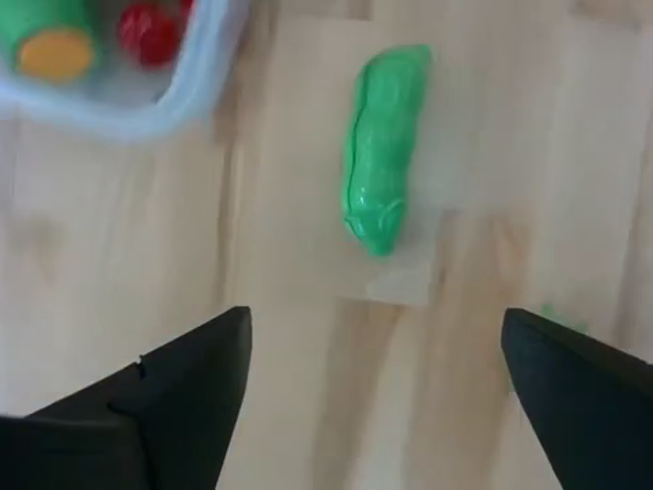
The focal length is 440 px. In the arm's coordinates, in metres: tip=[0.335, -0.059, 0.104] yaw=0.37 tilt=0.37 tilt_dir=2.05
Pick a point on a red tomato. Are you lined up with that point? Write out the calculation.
Red tomato: pixel (148, 27)
Spot straight below the gripper: (369, 293)
Error right in the image ≈ -0.103 m
Error up in the image ≈ 0.125 m
Image right, in the arm's axes = (cos(yaw), sin(yaw)) = (cos(0.37), sin(0.37)) = (0.932, 0.362)
Image up, in the arm's axes = (-sin(yaw), cos(yaw)) = (-0.362, 0.932)
Move = error right * image right + error up * image up = -0.103 * (0.932, 0.362) + 0.125 * (-0.362, 0.932) = (-0.141, 0.079) m
Goal = tip + move = (0.335, -0.059) + (-0.141, 0.079) = (0.194, 0.020) m
Distance to move = sqrt((-0.141)^2 + 0.079^2) = 0.162 m
Lined up (within 0.02 m)? 0.162 >= 0.02, so no
